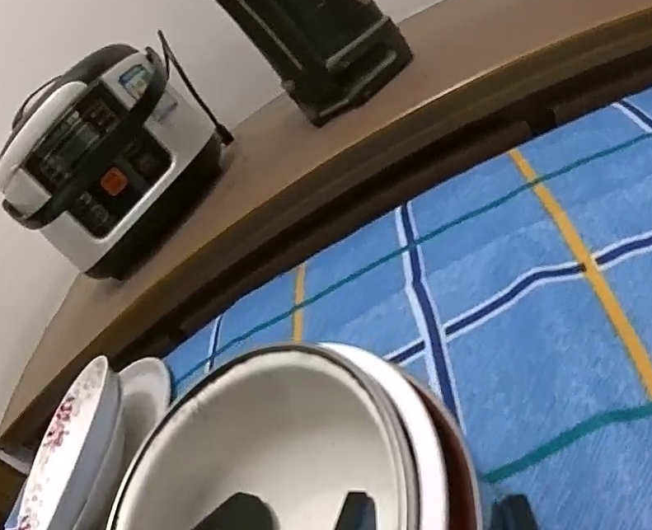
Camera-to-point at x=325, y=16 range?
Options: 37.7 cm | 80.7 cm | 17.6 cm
37.7 cm
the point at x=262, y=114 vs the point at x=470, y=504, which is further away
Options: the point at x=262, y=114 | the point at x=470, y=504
the point at x=262, y=114
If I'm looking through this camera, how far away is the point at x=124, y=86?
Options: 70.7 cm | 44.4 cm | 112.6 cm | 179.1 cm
44.4 cm
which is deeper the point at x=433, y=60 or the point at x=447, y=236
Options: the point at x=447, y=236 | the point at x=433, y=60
the point at x=433, y=60
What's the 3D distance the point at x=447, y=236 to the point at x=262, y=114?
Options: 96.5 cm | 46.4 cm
46.4 cm
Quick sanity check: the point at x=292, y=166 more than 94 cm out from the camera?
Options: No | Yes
No
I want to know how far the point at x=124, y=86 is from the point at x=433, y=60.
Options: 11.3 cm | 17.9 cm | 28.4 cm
28.4 cm
